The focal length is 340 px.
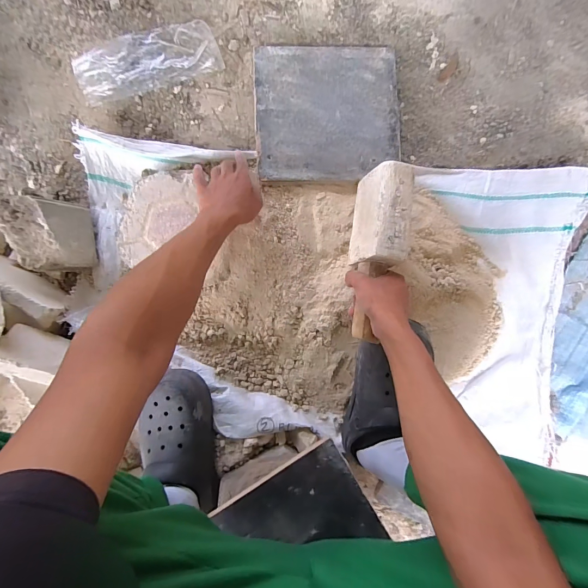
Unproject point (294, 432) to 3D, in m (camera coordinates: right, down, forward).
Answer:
(0.001, 0.247, 0.606)

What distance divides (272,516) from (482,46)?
33.54 inches

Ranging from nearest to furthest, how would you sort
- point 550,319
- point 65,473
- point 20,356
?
1. point 65,473
2. point 20,356
3. point 550,319

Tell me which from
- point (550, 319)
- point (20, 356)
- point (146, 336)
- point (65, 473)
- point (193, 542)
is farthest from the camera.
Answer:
point (550, 319)

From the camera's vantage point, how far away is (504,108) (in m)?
0.60

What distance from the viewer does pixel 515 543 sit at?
0.25m

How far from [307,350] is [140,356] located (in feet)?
1.18

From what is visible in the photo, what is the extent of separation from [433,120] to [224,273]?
0.47 m

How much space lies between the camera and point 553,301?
1.863 feet

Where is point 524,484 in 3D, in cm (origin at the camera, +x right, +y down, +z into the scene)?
(23.4, 19.3, 34.3)

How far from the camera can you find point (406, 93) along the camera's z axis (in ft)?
2.01

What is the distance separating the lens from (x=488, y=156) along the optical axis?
1.974 feet

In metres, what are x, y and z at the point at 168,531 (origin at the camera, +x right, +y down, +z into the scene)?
(-0.115, 0.217, 0.310)

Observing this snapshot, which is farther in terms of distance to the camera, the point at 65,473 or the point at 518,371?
the point at 518,371

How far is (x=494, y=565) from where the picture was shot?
249mm

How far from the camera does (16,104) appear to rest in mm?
591

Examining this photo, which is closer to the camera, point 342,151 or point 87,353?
point 87,353

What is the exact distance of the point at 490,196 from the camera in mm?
592

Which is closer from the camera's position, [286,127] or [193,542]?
[193,542]

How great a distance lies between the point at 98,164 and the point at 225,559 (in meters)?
0.59

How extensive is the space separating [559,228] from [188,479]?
2.341ft

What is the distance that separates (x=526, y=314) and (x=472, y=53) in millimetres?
474

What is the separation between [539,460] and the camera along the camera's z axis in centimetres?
53.4
